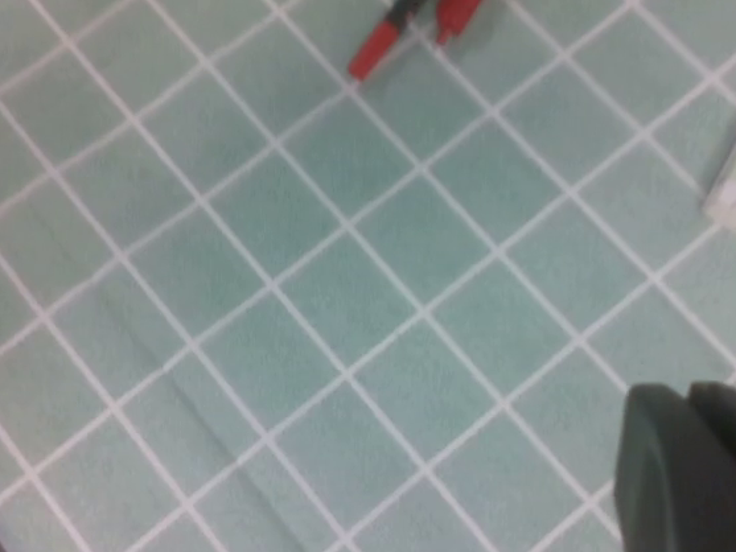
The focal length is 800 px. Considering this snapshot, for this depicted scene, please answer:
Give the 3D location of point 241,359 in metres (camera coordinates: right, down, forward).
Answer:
(-0.050, 0.033, 0.317)

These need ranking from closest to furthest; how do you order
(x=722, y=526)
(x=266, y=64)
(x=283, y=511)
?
1. (x=722, y=526)
2. (x=283, y=511)
3. (x=266, y=64)

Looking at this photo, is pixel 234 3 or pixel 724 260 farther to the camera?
pixel 234 3

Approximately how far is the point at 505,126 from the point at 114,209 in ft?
0.549

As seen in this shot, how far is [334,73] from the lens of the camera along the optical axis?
347mm

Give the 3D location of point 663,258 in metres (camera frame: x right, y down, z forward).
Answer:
(0.118, -0.007, 0.322)

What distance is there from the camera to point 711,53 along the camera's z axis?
0.345 m

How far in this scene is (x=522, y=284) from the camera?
32.1cm

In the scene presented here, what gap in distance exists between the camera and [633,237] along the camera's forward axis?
325mm

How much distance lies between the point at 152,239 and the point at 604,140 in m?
0.192

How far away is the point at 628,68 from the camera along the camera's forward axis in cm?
34.4

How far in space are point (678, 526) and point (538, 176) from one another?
274 millimetres

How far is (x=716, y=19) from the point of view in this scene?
13.75 inches

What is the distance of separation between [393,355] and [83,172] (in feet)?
0.499

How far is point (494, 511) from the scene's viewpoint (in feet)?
0.981

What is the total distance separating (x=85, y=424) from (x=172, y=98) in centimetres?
14.2

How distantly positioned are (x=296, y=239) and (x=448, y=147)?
7.5 cm

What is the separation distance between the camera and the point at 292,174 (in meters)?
0.336

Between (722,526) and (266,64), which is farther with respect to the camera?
(266,64)

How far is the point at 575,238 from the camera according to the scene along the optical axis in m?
0.325

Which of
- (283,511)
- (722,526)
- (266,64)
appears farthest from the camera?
(266,64)

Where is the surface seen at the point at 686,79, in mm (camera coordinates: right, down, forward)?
(134, -83, 342)

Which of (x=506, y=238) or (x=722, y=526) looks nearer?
(x=722, y=526)
